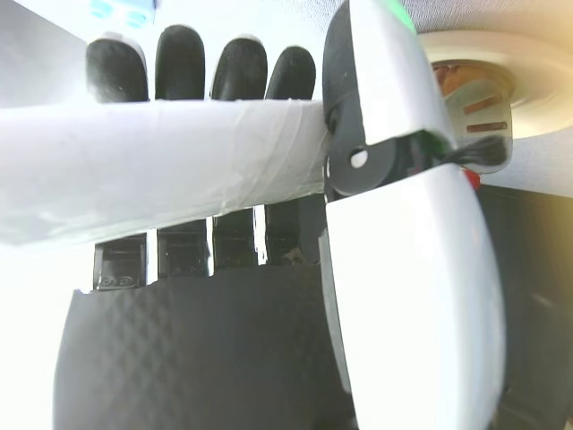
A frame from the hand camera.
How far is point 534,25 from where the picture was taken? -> 10.2 centimetres
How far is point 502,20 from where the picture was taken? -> 10.4 centimetres
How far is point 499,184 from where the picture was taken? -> 45.6 centimetres
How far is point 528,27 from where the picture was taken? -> 10.4 centimetres
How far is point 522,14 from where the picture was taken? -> 9.9 centimetres
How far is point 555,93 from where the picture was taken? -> 13.9 centimetres
